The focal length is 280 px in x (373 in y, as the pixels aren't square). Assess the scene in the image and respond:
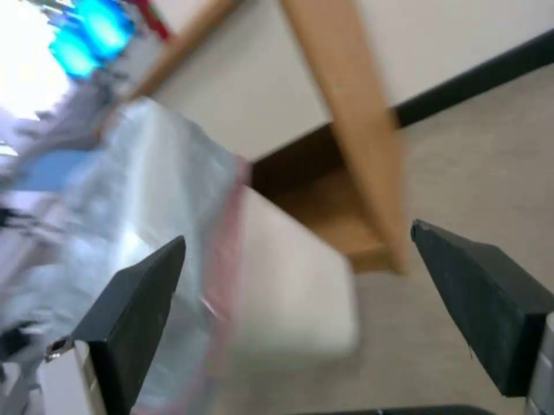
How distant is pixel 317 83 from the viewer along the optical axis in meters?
0.373

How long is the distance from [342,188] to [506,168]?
0.302 metres

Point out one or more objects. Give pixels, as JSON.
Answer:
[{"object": "trash can", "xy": [292, 277]}]

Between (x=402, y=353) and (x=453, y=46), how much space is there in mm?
515

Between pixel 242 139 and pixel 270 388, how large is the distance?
0.370m

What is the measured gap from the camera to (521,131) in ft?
1.738

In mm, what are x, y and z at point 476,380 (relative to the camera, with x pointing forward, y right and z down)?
(372, 267, 173)

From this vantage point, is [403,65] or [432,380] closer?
[432,380]

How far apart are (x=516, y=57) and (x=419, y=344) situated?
527 mm

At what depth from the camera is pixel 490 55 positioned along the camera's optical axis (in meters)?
0.612

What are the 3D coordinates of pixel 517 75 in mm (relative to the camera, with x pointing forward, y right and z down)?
(608, 527, -222)

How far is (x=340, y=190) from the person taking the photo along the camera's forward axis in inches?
24.99

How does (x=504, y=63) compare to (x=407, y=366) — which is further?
(x=504, y=63)

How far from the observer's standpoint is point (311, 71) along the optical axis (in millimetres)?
364

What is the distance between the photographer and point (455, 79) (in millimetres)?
650

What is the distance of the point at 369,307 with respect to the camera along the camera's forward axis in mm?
515

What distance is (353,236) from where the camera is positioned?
1.793 feet

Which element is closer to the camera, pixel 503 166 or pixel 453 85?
pixel 503 166
